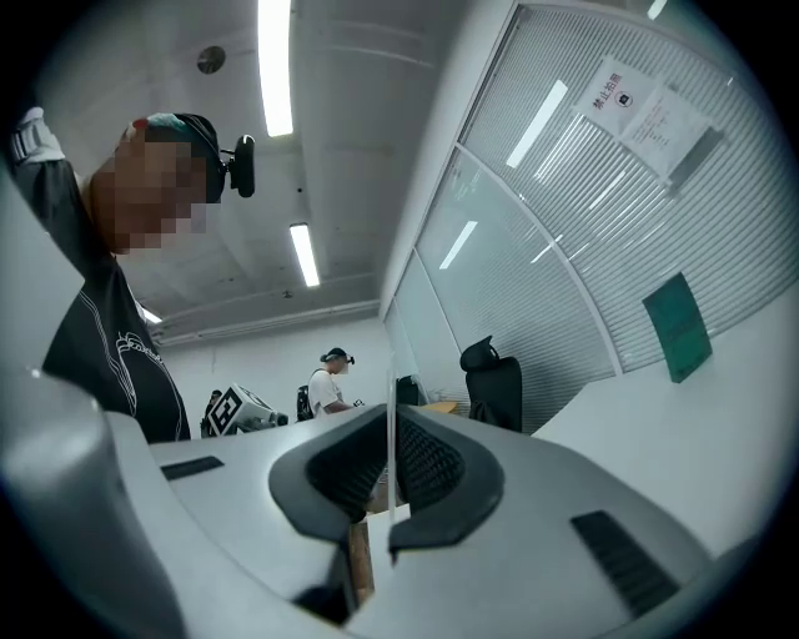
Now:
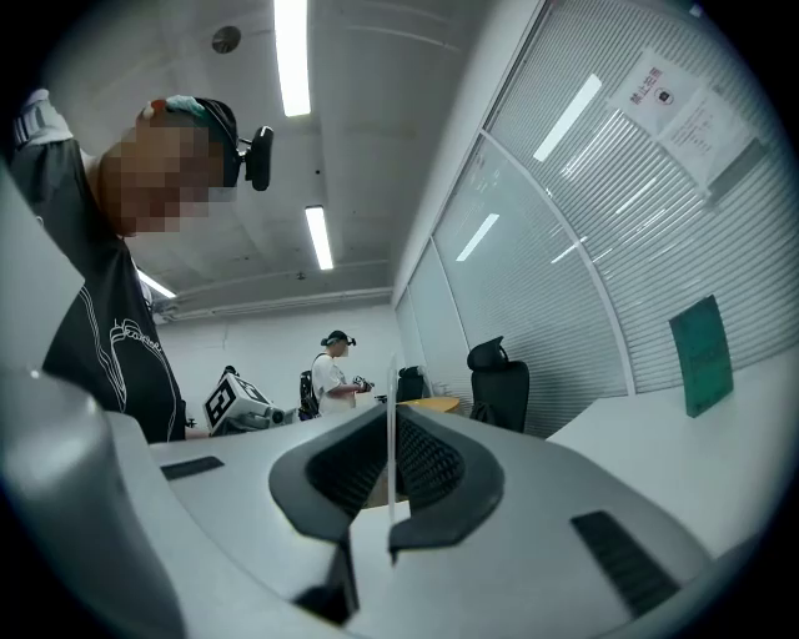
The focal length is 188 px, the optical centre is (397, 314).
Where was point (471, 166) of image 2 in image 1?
[448, 178]
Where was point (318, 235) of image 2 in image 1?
[304, 252]
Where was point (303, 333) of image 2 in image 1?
[293, 352]
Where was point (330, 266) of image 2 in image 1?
[316, 282]
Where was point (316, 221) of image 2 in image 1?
[301, 239]
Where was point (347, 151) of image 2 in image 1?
[328, 169]
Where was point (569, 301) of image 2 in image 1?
[550, 296]
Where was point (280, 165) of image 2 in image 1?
[262, 184]
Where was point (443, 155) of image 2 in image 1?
[421, 169]
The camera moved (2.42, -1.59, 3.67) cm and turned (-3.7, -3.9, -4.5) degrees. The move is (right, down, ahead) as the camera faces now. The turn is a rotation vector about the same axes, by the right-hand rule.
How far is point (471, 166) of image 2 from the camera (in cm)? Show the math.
In image 1: (448, 178)
Lens distortion: too large to triangulate
Estimated depth ≈ 115.4 cm
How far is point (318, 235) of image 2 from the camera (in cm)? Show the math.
In image 1: (304, 252)
Lens distortion: too large to triangulate
Estimated depth ≈ 220.1 cm
